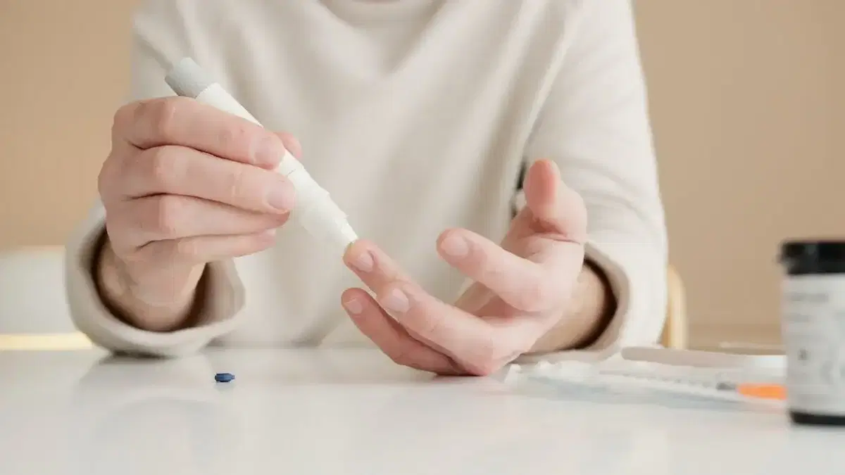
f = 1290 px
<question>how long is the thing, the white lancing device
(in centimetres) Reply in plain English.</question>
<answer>Roughly 10.0 centimeters.</answer>
